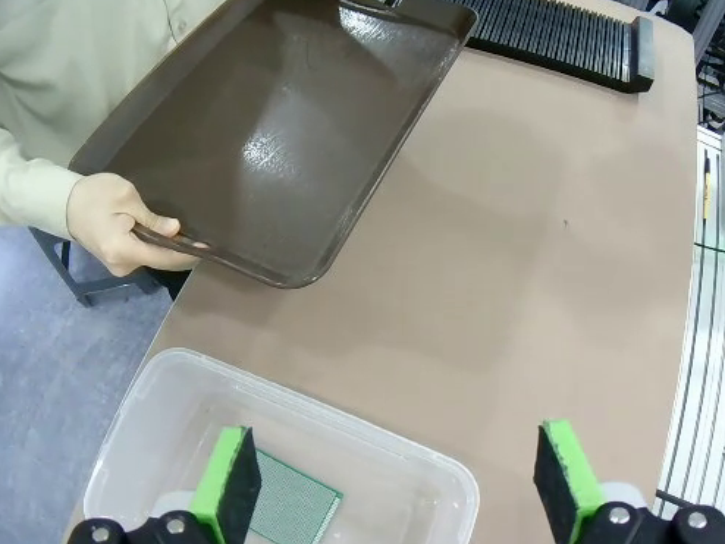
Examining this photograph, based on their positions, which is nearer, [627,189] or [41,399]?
[627,189]

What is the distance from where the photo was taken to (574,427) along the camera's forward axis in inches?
20.72

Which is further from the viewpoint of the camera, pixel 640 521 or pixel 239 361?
pixel 239 361

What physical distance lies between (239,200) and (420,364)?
257 mm

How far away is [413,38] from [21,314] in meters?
1.656

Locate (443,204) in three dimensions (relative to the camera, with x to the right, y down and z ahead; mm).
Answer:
(102, -85, 657)

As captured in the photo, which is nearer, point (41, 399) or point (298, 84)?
point (298, 84)

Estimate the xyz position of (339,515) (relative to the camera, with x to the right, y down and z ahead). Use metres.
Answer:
(-0.026, 0.245, 0.497)

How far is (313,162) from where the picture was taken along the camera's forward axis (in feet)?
1.620

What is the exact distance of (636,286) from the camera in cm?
59.9

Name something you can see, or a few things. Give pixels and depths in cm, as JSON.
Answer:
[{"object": "box", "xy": [411, 464], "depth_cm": 46.3}, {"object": "tray", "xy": [281, 106], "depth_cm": 53.0}]

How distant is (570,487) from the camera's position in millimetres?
107

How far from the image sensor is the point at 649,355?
558 mm

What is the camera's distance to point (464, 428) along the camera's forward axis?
1.742 feet

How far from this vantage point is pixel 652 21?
845 mm

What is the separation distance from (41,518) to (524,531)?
58.26 inches

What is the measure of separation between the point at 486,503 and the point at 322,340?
0.816 feet

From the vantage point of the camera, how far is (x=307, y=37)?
583 millimetres
